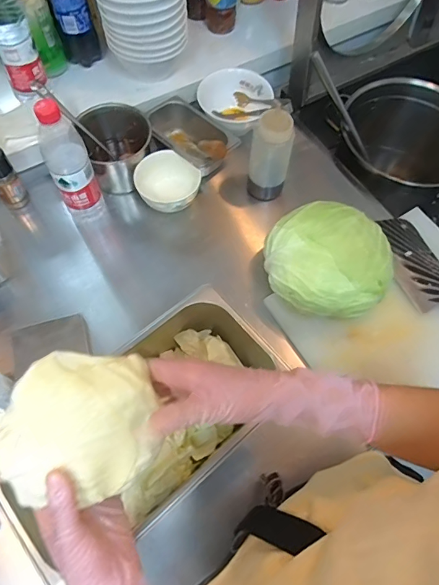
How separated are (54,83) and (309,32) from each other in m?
0.498

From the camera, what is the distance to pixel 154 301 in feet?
3.085

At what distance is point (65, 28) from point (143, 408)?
74.2 centimetres

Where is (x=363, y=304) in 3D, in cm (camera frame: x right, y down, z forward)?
(21.0, 1.8, 62.4)

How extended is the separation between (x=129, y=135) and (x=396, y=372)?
2.076 feet

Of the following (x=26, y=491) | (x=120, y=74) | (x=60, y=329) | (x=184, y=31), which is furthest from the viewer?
(x=120, y=74)

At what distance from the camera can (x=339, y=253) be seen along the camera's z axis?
622mm

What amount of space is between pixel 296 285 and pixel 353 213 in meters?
0.149

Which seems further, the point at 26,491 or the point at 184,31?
the point at 184,31

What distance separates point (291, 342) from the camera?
2.215 feet

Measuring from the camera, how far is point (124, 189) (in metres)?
0.829

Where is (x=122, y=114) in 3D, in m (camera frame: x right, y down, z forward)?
(-0.179, -0.332, 0.807)

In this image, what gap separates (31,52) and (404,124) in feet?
2.743

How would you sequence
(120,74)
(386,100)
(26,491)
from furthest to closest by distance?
(386,100), (120,74), (26,491)

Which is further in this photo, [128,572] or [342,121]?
[342,121]

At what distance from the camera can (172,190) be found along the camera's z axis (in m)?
0.775

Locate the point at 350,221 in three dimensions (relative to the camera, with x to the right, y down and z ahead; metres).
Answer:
(0.199, -0.107, 0.646)

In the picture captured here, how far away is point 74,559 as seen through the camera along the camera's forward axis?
339mm

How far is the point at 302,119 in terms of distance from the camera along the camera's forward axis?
978mm

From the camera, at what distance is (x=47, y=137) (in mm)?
634

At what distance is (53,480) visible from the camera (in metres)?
0.342

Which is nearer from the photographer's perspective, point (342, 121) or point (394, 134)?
point (342, 121)

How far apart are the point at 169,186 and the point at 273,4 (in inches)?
22.30
